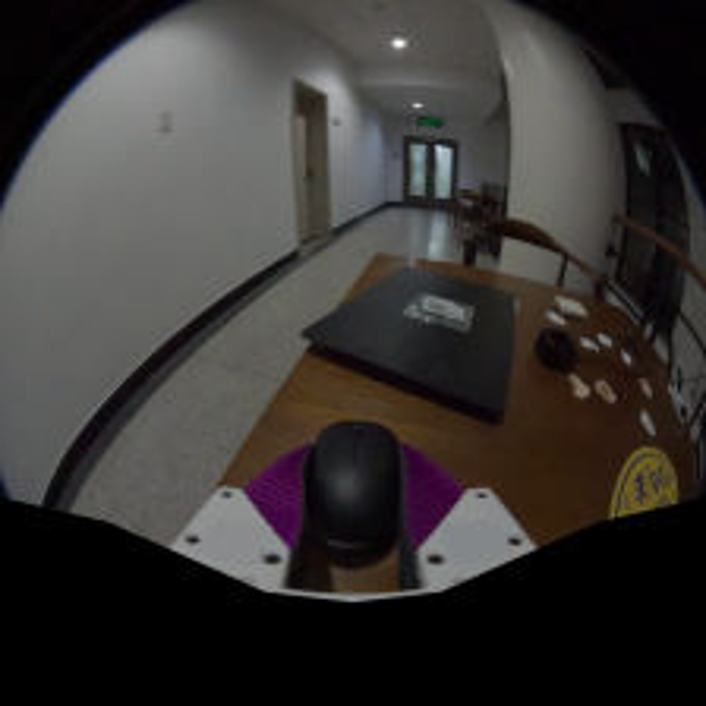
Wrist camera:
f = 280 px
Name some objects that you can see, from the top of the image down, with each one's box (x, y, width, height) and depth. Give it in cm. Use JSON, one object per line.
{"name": "glass double door", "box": [403, 139, 54, 69], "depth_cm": 540.8}
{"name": "wooden chair", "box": [457, 217, 151, 82], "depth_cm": 98.0}
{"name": "black laptop", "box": [303, 268, 214, 154], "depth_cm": 30.5}
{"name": "small black box", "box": [536, 328, 41, 44], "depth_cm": 26.4}
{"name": "small paper sticker", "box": [567, 375, 22, 25], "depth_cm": 24.2}

